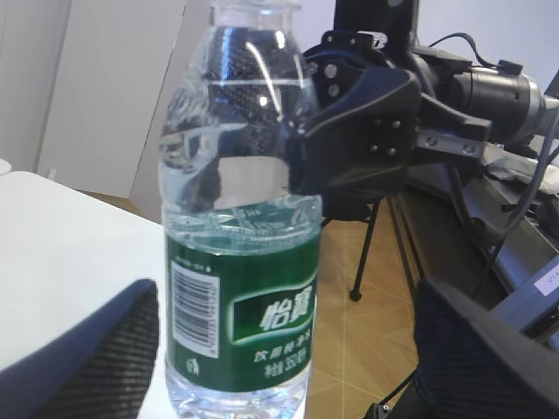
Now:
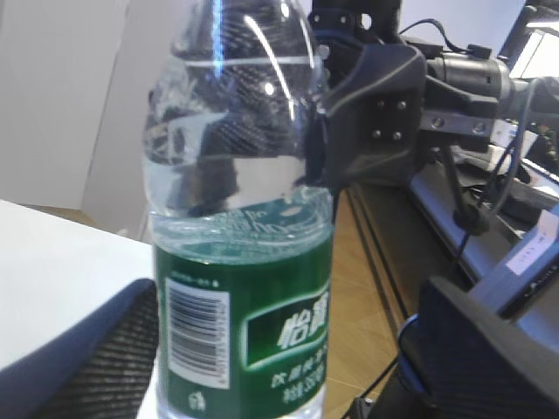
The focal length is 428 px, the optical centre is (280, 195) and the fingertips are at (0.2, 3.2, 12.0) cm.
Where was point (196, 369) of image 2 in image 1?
[193, 339]
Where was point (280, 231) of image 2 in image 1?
[268, 229]
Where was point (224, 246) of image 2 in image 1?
[219, 239]
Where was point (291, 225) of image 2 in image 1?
[279, 224]
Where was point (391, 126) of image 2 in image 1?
[387, 142]
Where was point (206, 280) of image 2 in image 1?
[201, 266]
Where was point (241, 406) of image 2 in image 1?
[226, 376]
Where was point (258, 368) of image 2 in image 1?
[242, 344]
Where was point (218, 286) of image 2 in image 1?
[211, 272]
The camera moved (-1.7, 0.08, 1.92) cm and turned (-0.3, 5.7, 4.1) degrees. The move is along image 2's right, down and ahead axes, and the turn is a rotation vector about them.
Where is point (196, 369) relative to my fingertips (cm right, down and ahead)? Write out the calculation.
Match in image 1: (193, 339)
Lens distortion: small
Corrected for the turn = (193, 339) rotated by (0.3, -5.7, -4.1) degrees = (159, 348)
Shift in x = 159 − 196 = -37 px
Pixels from centre = 159 − 280 = -121 px
Depth = (focal length × move right − pixels from centre × move ahead) / shift = (428 × (-1.7) − (-121) × 1.92) / (-37) = (-727.6 − (-232.32)) / (-37) = -495.28 / (-37) = 13.4 cm
Right of the camera = (x − centre x) × depth / focal length = (196 − 280) × 13.4 / 428 = -2.6 cm
Down from the camera = (y − centre y) × depth / focal length = (369 − 195) × 13.4 / 428 = 5.4 cm
Offset = (right, down, depth) − fingertips = (-2.6, 5.4, 13.4) − (0.2, 3.2, 12.0) = (-2.8, 2.2, 1.4) cm
Between the fingers? no
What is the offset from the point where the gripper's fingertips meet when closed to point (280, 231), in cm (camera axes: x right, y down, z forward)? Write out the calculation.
Match in image 1: (268, 229)
Lens distortion: small
Corrected for the turn = (268, 229) rotated by (0.3, -5.7, -4.1) degrees = (228, 229)
Shift in x = 228 − 280 = -52 px
Pixels from centre = 228 − 280 = -52 px
Depth = (focal length × move right − pixels from centre × move ahead) / shift = (428 × (-1.7) − (-52) × 1.92) / (-52) = (-727.6 − (-99.84)) / (-52) = -627.76 / (-52) = 12.1 cm
Right of the camera = (x − centre x) × depth / focal length = (280 − 280) × 12.1 / 428 = 0.0 cm
Down from the camera = (y − centre y) × depth / focal length = (231 − 195) × 12.1 / 428 = 1.0 cm
Offset = (right, down, depth) − fingertips = (0.0, 1.0, 12.1) − (0.2, 3.2, 12.0) = (-0.2, -2.2, 0.1) cm
Between the fingers? no
